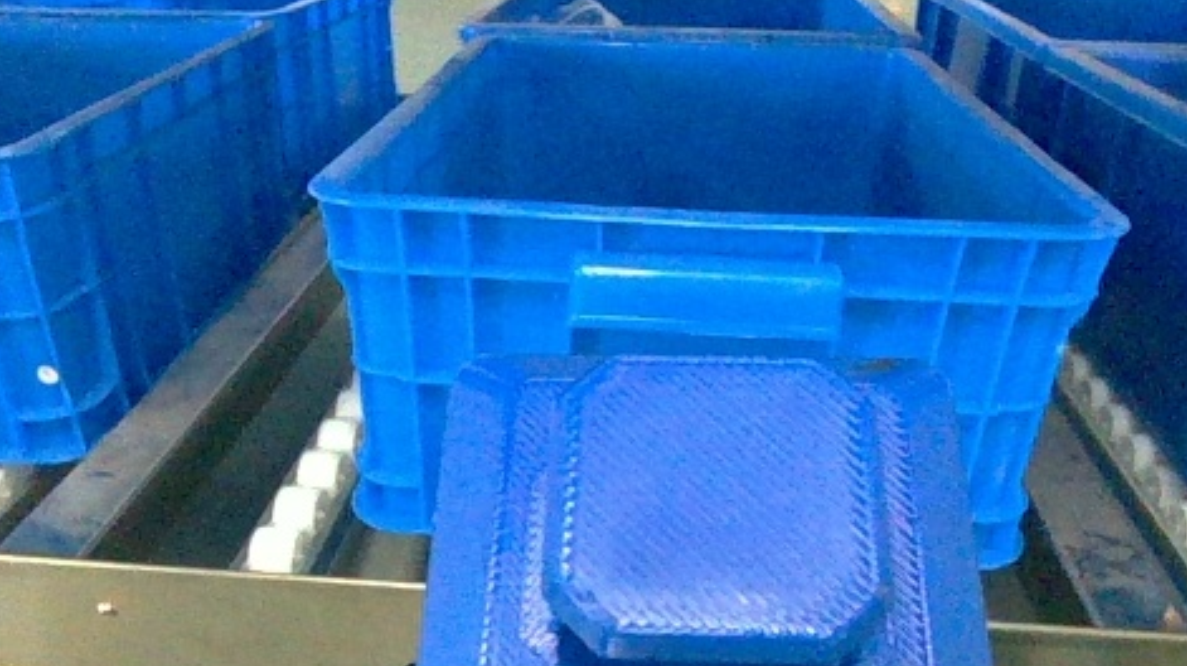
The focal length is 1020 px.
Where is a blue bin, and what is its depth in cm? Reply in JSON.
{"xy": [893, 192], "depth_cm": 71.5}
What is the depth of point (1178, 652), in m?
0.432
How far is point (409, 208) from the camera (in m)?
0.398
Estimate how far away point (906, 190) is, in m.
0.689
